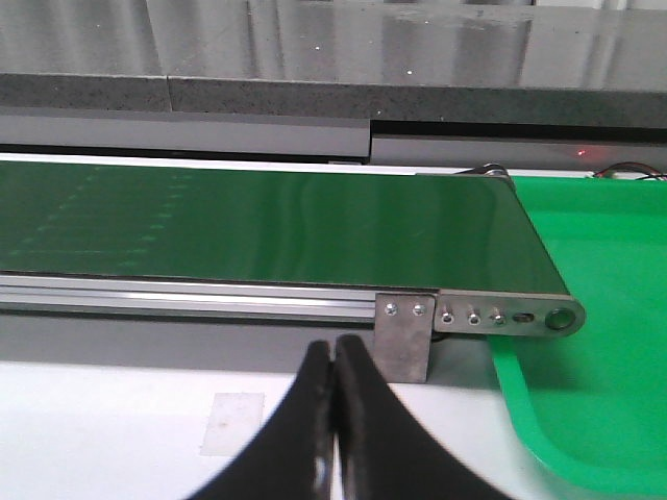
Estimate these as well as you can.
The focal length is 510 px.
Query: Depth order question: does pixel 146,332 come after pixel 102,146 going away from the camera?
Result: No
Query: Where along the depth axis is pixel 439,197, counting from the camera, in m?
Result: 0.387
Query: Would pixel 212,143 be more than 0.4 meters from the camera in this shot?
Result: Yes
